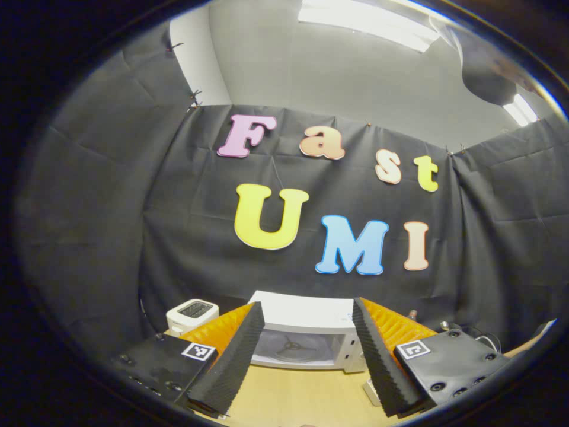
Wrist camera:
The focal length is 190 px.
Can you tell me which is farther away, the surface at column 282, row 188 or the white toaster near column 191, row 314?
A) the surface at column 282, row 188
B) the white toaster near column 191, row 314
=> A
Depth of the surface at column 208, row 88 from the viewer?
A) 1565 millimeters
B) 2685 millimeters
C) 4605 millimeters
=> A
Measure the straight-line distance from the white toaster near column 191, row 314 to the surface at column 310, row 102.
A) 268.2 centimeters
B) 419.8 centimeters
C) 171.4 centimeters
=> A
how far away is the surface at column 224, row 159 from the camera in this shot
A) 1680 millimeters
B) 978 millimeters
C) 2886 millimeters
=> B
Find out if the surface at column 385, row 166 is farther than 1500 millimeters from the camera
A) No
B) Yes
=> A
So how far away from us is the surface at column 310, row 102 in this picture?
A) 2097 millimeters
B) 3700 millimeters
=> A
